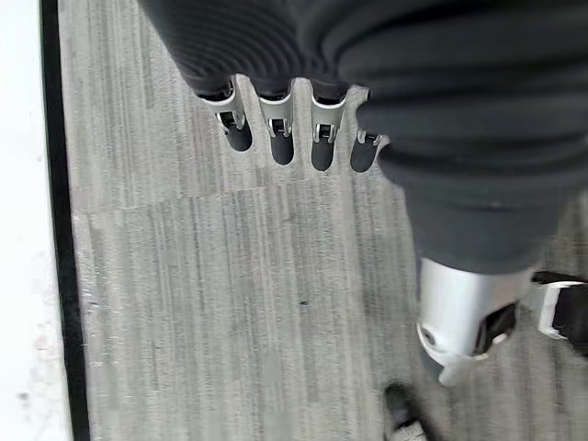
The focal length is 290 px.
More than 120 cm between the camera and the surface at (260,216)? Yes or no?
no
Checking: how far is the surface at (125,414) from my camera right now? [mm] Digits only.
666
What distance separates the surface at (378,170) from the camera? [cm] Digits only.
54.7
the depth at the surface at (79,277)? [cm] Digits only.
70.1
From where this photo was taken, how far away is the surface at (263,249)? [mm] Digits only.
599
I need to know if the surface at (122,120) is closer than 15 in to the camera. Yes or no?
no
